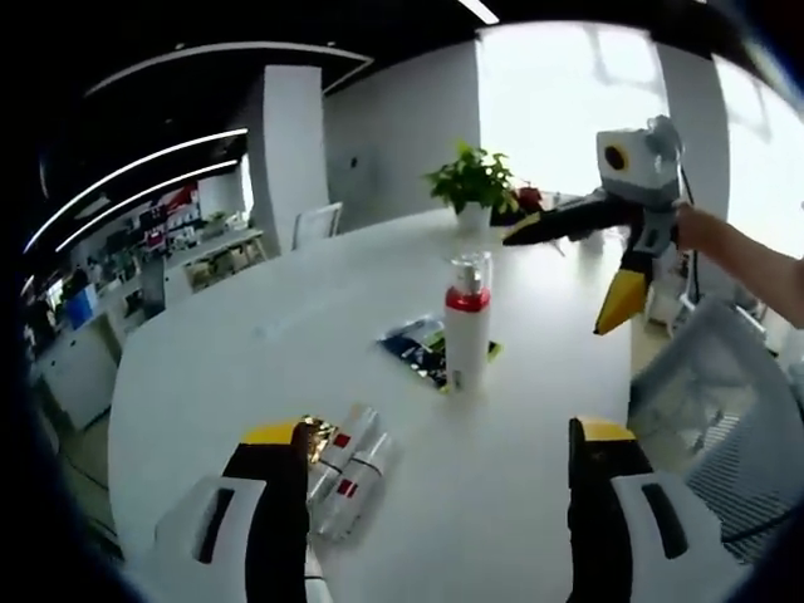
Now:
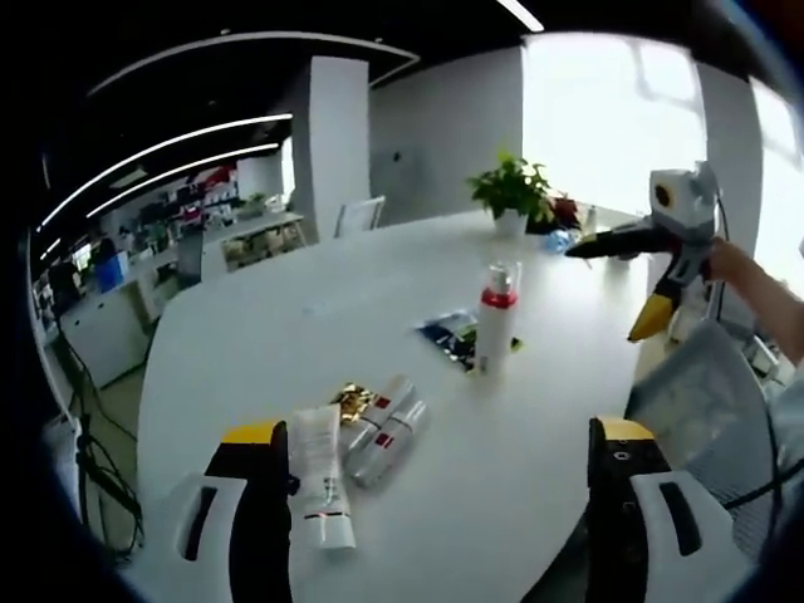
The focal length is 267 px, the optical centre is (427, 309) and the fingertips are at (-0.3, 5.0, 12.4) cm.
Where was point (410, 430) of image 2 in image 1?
[376, 470]
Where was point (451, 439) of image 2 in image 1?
[428, 474]
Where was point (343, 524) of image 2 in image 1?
[319, 588]
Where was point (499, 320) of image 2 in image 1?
[470, 326]
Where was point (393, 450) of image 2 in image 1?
[359, 498]
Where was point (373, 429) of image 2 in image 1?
[333, 473]
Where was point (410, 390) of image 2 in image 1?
[372, 420]
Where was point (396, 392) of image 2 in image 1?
[357, 425]
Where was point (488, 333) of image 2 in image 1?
[457, 341]
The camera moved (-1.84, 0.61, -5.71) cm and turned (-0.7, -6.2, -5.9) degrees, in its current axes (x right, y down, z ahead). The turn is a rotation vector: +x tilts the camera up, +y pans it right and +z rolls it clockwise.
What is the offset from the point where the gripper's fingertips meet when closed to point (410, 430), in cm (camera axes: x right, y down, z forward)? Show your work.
Match in image 1: (376, 470)
Lens distortion: too large to triangulate
Depth by eye ≈ 26.5 cm
Right of the camera ≈ -1.9 cm
Down from the camera ≈ 12.9 cm
From the fingertips = (right, down, depth) − fingertips = (-1.9, 12.9, 26.5) − (-0.3, 5.0, 12.4) = (-1.6, 7.9, 14.1) cm
Would closing now pinch that exact spot? no
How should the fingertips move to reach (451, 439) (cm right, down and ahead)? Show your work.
Match in image 1: (428, 474)
Lens distortion: too large to triangulate
Depth by eye ≈ 27.6 cm
Right of the camera ≈ 2.7 cm
Down from the camera ≈ 14.7 cm
From the fingertips = (right, down, depth) − fingertips = (2.7, 14.7, 27.6) − (-0.3, 5.0, 12.4) = (3.0, 9.7, 15.2) cm
Would closing now pinch that exact spot? no
